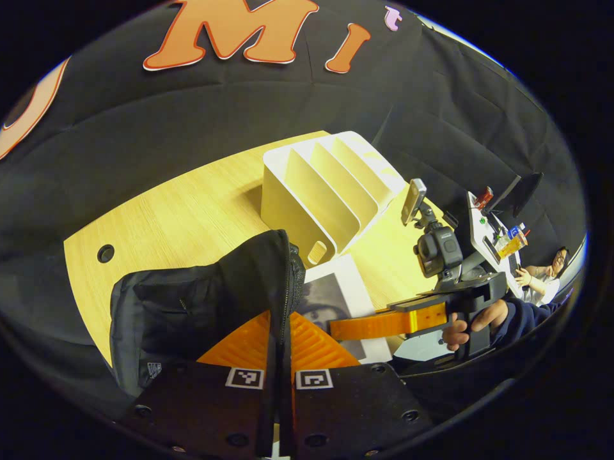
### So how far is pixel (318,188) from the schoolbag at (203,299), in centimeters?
34.1

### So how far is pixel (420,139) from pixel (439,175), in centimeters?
28.6

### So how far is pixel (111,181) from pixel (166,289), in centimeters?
36.8

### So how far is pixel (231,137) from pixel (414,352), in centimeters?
171.0

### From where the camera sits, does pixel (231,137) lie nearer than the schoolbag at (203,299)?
no

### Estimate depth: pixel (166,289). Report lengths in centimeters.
29.8

